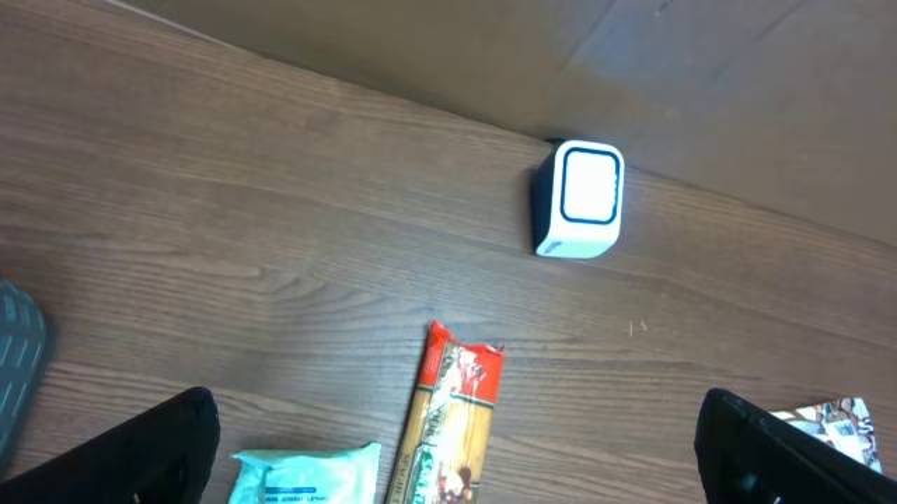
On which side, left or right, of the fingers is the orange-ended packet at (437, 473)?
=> left
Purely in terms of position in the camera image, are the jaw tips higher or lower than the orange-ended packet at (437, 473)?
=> higher
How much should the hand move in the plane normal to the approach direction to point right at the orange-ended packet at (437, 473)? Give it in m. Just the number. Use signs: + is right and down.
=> (-0.013, 0.304)
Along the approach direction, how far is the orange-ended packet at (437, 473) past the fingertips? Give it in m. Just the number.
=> 0.222
